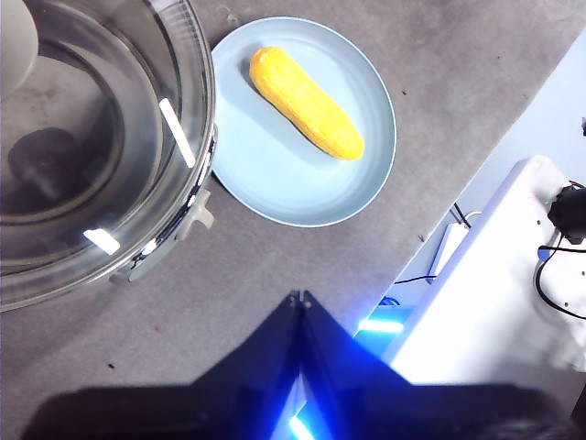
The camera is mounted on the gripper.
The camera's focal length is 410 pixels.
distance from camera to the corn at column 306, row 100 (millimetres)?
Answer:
Its depth is about 385 millimetres.
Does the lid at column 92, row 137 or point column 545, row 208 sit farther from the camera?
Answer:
Looks like point column 545, row 208.
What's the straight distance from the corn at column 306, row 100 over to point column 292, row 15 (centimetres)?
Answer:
~10.1 centimetres
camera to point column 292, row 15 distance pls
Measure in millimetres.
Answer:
Approximately 417 millimetres.
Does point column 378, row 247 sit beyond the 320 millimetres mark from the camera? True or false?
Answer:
true
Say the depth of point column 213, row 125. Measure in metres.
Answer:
Its depth is about 0.253 metres.
